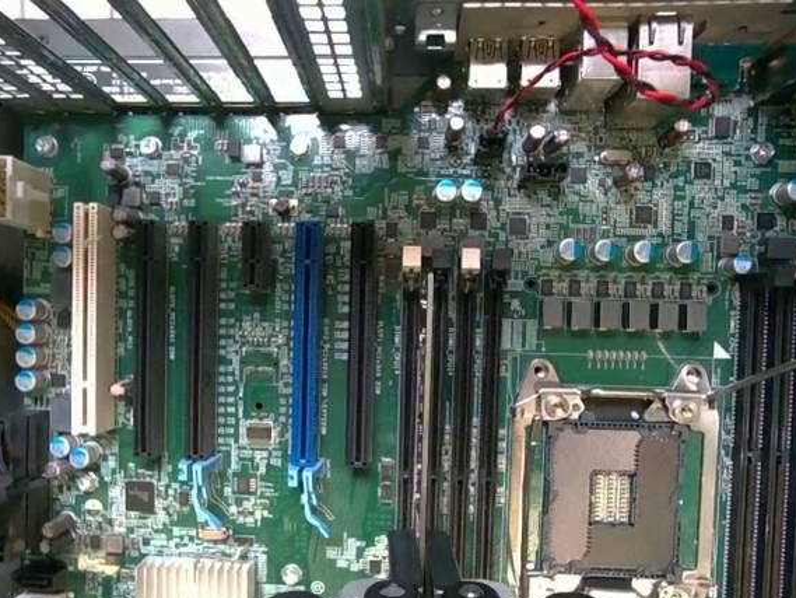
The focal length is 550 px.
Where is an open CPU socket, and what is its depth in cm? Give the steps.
Pixel: (614, 489)
Endpoints: (510, 496), (717, 501)
Apparent size = √((717 − 510)² + (501 − 496)²) = 207 px
Physical size ≈ 7.7 cm
Depth = focal length × physical size ÷ apparent size = 550 × 7.7 ÷ 207 = 20.5 cm
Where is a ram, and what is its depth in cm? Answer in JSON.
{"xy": [428, 391], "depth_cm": 20.5}
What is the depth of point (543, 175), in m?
0.198
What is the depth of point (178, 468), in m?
0.216
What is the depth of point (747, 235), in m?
0.202
